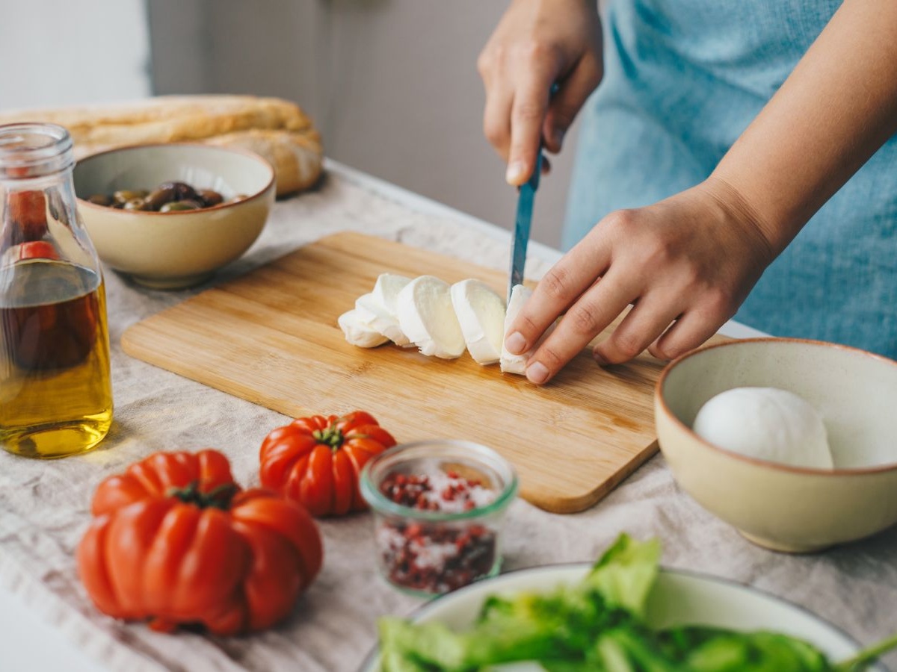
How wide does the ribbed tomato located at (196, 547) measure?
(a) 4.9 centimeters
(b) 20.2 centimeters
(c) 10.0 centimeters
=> c
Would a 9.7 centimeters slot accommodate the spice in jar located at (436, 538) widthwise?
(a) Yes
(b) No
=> a
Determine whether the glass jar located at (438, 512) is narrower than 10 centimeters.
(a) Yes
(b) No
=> a
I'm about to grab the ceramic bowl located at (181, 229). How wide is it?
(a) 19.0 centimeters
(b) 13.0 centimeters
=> b
